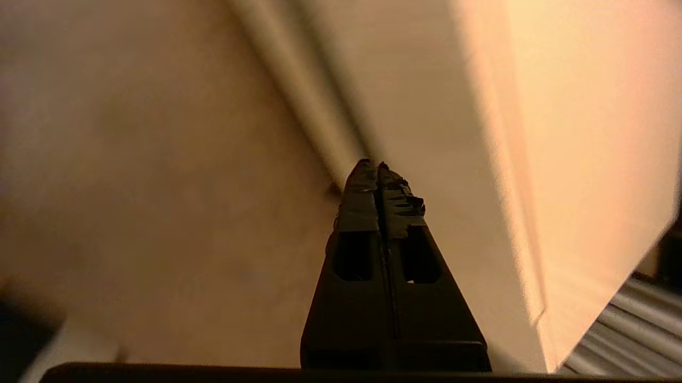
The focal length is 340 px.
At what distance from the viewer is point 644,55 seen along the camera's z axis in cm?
27.5

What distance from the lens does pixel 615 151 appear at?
296mm

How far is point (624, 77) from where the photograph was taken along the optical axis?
0.268 metres

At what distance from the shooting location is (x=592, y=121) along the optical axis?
0.263 meters

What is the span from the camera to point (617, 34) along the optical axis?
246mm

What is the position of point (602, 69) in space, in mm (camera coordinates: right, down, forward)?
(192, -92, 250)

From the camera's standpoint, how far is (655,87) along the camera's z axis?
301mm

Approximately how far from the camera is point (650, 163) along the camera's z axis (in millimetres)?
348

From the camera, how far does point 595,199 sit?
0.309 metres

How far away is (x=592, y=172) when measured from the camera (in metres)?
0.289
